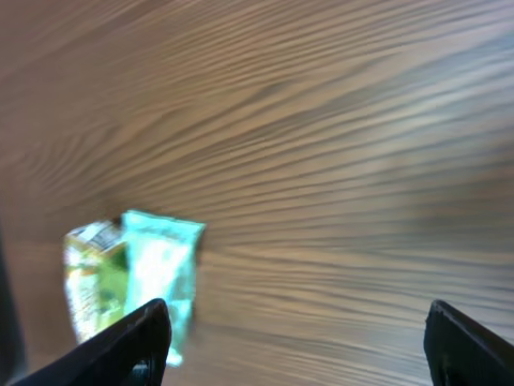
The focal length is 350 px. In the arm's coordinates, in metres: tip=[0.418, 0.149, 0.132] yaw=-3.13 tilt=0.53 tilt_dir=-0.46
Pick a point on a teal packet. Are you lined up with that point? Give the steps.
Teal packet: pixel (160, 237)
Going straight down, the gripper lands at: (401, 208)
Error right in the picture: about -0.201 m
Error up in the picture: about -0.047 m
Picture right, in the arm's axes = (cos(yaw), sin(yaw)) = (cos(-3.13), sin(-3.13)) = (-1.000, -0.012)
Picture up, in the arm's axes = (-sin(yaw), cos(yaw)) = (0.012, -1.000)
Move = error right * picture right + error up * picture up = -0.201 * (-1.000, -0.012) + (-0.047) * (0.012, -1.000) = (0.200, 0.049) m
Target = tip + move = (0.418, 0.149) + (0.200, 0.049) = (0.618, 0.198) m
Distance to move = sqrt(0.200^2 + 0.049^2) = 0.206 m
Lined up (within 0.02 m)? 0.206 >= 0.02, so no
